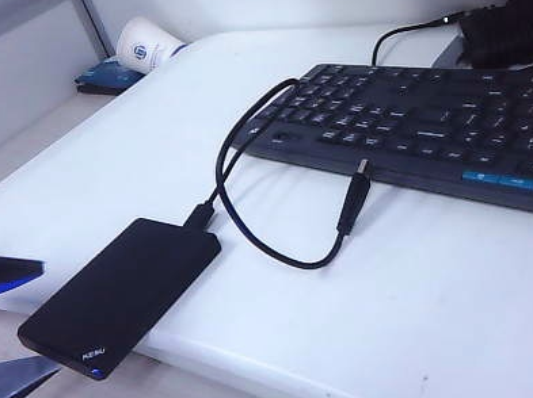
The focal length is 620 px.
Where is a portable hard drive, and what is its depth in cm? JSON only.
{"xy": [91, 324], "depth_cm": 37.1}
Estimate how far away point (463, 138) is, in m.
0.41
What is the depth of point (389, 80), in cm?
50.7
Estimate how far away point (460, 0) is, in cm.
61.1
